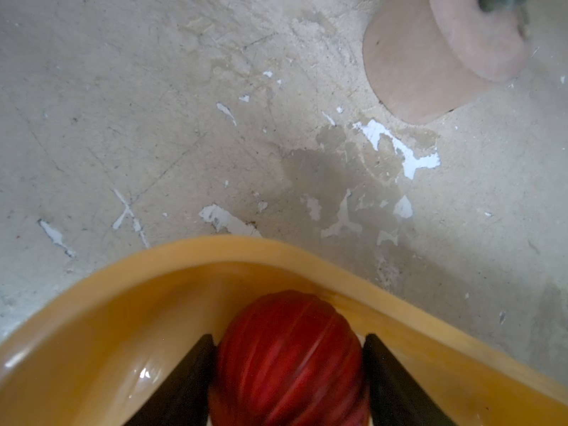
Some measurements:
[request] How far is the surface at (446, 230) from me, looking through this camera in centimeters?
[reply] 16.2 cm.
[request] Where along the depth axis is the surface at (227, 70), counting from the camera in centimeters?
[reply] 12.6 cm.
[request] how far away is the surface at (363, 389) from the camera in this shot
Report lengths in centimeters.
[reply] 7.3 cm.
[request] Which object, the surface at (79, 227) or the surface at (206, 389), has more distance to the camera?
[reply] The surface at (79, 227).
